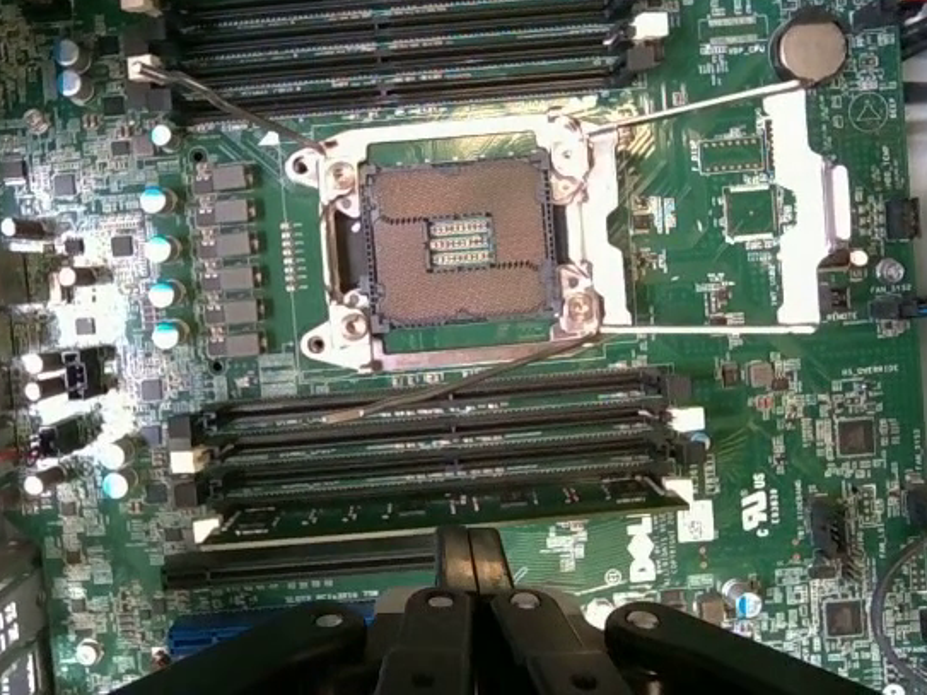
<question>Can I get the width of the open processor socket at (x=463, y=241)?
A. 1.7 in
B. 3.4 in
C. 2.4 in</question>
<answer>B</answer>
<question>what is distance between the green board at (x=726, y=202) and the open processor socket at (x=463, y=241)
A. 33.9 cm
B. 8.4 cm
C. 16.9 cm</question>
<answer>B</answer>
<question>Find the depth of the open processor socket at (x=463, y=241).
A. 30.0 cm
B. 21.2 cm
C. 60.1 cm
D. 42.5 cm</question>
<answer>B</answer>
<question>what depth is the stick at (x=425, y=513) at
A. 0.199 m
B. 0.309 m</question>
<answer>A</answer>
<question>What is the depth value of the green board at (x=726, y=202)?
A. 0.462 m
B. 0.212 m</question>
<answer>B</answer>
